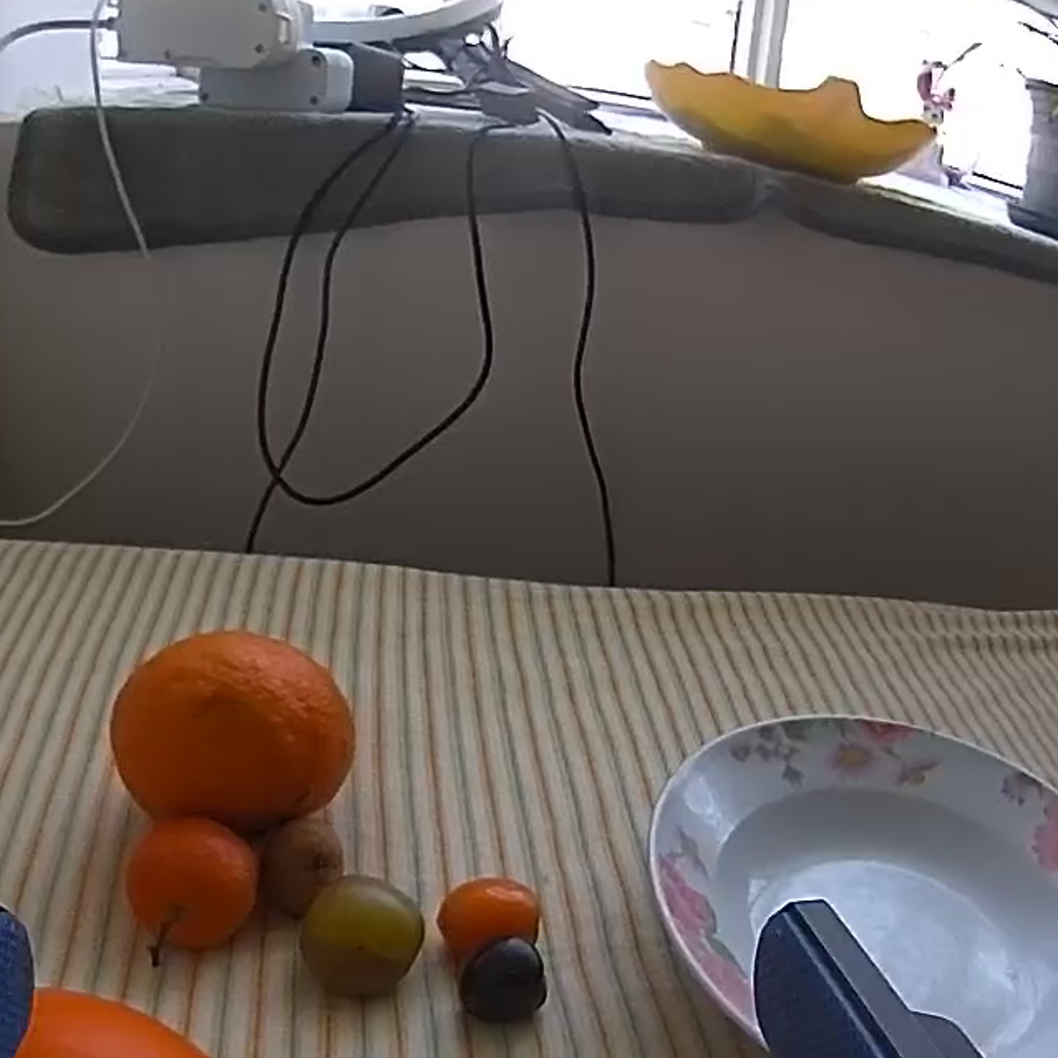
- is the green plum less than 2cm across
Write 1 for yes and 0 for no.
= 0
- Does the green plum have to move left or right to be centred horizontally in the picture?
= right
